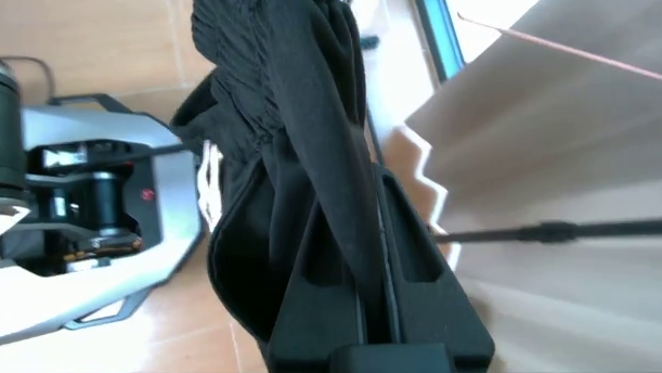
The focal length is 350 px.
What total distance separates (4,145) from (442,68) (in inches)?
52.21

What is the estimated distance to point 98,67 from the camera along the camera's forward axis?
112.6 centimetres

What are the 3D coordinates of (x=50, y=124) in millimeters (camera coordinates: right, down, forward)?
(-725, -161, 879)

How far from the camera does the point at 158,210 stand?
891 mm

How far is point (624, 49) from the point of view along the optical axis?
56.1 cm

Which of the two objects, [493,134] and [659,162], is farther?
[493,134]

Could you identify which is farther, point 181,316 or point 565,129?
point 181,316

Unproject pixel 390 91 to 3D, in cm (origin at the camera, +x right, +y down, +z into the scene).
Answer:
(23.3, -37.2, 135.8)

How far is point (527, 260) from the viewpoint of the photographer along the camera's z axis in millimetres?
895

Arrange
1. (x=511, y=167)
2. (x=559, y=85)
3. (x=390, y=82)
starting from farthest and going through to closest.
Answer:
(x=390, y=82) → (x=511, y=167) → (x=559, y=85)

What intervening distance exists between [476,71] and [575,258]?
54.5 cm

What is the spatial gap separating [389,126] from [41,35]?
122.0 centimetres

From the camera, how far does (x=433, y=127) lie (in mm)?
1252

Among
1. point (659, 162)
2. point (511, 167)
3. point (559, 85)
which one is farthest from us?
point (511, 167)

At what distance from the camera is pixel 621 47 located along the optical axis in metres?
0.566

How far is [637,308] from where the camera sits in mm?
618

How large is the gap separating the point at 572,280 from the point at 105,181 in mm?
1158

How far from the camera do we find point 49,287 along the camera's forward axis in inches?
30.35

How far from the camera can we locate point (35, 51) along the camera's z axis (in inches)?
43.38

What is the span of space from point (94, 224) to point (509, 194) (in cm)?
109.5

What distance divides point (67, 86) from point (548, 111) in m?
1.388

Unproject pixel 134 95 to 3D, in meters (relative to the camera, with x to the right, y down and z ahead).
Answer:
(-0.648, -0.299, 1.133)

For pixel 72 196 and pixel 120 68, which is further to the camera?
pixel 120 68
